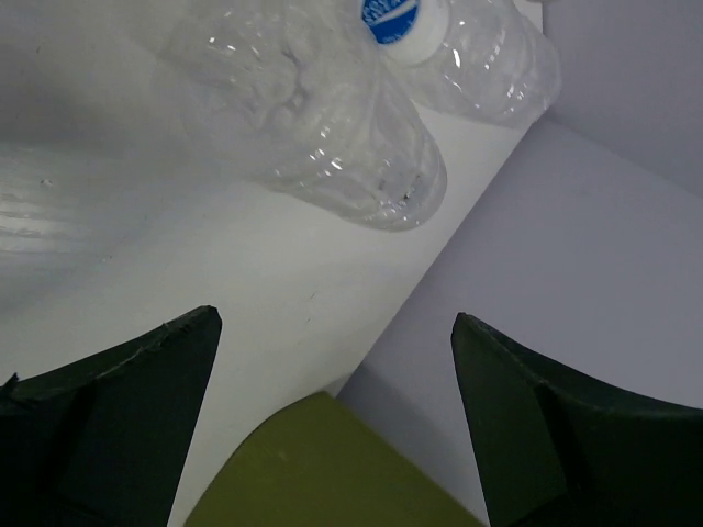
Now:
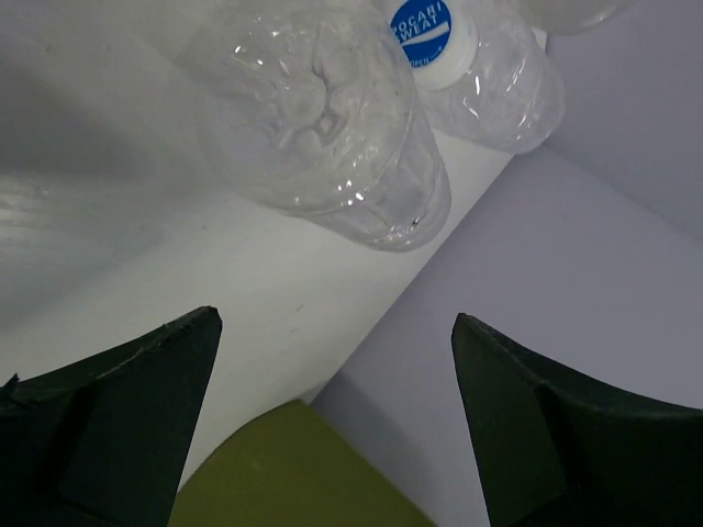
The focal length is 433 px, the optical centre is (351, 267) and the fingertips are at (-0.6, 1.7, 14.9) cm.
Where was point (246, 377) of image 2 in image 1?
[266, 367]
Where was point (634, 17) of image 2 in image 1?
out of view
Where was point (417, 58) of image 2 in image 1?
[390, 35]
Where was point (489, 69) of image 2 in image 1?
[466, 41]
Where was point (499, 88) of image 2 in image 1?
[480, 59]
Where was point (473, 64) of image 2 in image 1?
[448, 36]
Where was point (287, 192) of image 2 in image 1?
[267, 167]
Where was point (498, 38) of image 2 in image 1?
[472, 9]
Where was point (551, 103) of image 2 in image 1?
[544, 73]
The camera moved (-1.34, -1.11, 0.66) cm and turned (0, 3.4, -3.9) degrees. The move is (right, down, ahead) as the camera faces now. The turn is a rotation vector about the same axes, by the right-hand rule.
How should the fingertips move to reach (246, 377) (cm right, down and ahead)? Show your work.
Match in image 1: (266, 367)
Lens distortion: small
Without the rotation = (266, 367) rotated by (0, -3.4, 3.9) degrees = (232, 361)
Disparity in y = 361 - 377 = -16 px
Pixels from centre = 361 - 267 = 94 px
Depth = (focal length * move down - pixels from centre * move ahead) / disparity = (433 * (-1.11) - 94 * 0.66) / (-16) = (-480.63 - 62.04) / (-16) = -542.67 / (-16) = 33.9 cm
Right of the camera = (x - centre x) * depth / focal length = (246 - 351) * 33.9 / 433 = -8.2 cm
Down from the camera = (y - centre y) * depth / focal length = (377 - 267) * 33.9 / 433 = 8.6 cm
Offset = (right, down, depth) - fingertips = (-8.2, 8.6, 33.9) - (-0.6, 1.7, 14.9) = (-7.6, 6.9, 19.0) cm
Between the fingers? no
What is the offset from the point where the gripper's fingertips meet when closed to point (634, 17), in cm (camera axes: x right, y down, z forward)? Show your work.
Match in image 1: out of view, so can't triangulate
Depth ~ 26.0 cm
Right of the camera ~ 17.2 cm
Down from the camera ~ -15.3 cm
Offset = (right, down, depth) - fingertips = (17.2, -15.3, 26.0) - (-0.6, 1.7, 14.9) = (17.8, -17.0, 11.1) cm
Between the fingers? no
